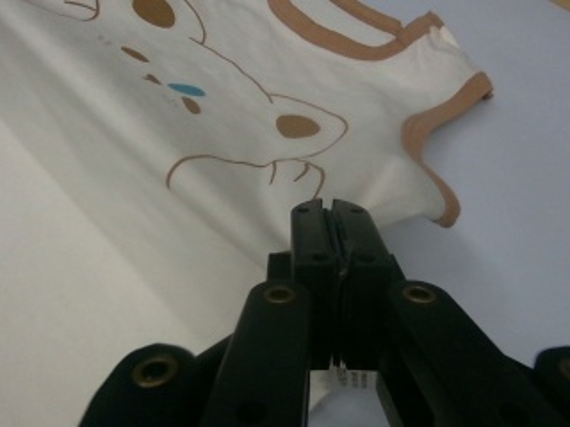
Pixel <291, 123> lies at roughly 195 mm from the camera.
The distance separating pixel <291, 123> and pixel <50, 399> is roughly 154 mm.
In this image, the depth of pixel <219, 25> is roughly 229 mm.
